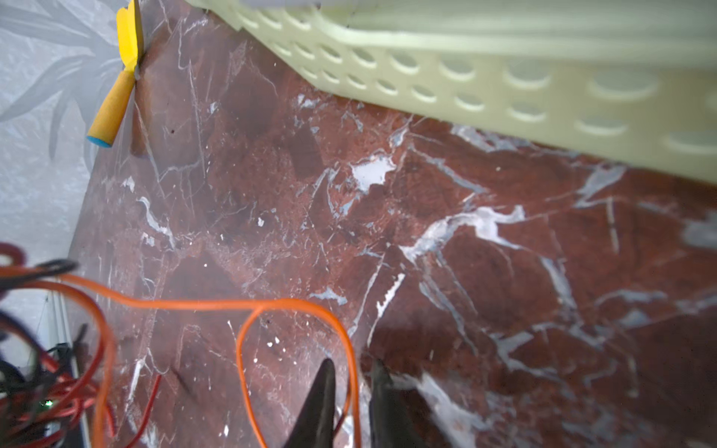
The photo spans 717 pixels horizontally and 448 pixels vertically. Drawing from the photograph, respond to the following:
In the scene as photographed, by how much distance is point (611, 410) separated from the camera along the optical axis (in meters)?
0.064

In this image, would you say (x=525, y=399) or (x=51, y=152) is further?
(x=51, y=152)

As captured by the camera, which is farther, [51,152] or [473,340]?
[51,152]

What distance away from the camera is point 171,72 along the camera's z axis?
283mm

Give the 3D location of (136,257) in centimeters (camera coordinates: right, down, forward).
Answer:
(-22.2, 3.0, 26.3)

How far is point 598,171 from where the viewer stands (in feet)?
0.236

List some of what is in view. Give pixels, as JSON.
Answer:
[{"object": "orange cable", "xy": [272, 304]}]

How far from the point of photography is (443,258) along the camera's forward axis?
92 mm

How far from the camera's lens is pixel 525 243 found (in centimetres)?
7.9

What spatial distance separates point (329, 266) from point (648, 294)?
0.102 meters

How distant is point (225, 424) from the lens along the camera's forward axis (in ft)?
0.482

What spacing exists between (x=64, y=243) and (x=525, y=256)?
74.1 cm

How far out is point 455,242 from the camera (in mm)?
91

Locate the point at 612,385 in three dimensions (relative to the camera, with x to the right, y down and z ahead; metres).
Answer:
(0.068, 0.038, 0.065)

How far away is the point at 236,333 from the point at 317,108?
13.2 cm

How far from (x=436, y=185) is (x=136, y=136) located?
391 millimetres

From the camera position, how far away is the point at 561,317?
7.2 centimetres

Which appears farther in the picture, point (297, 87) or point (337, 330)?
point (297, 87)
